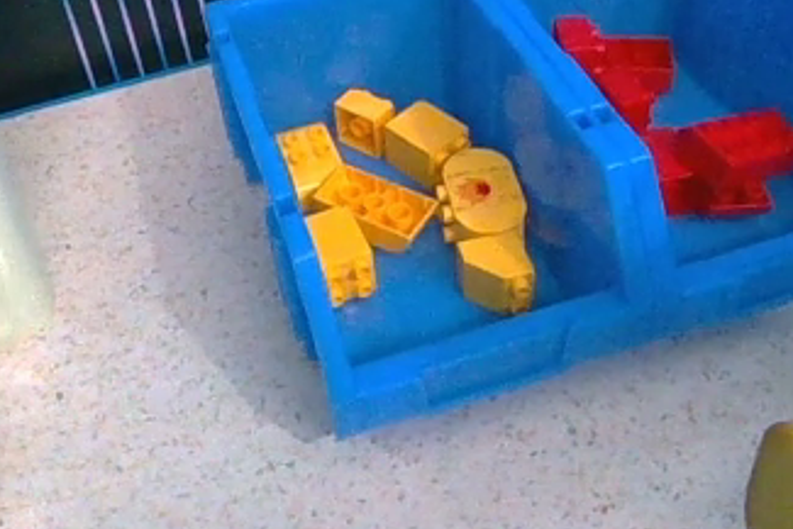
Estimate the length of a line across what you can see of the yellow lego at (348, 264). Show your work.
Actual span: about 4.9 cm
Edge pixels: (329, 208), (359, 296)
Span in pixels = sqrt((359 - 329)^2 + (296 - 208)^2) = 93 px
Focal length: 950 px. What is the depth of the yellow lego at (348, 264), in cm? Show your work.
Depth = focal length * actual span / span in pixels = 950 * 4.9 / 93 = 50.1 cm
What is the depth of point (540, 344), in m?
0.421
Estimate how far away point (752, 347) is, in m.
0.459
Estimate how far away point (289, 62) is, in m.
0.572
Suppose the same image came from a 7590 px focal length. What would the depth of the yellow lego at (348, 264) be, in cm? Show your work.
Depth = focal length * actual span / span in pixels = 7590 * 4.9 / 93 = 399.9 cm
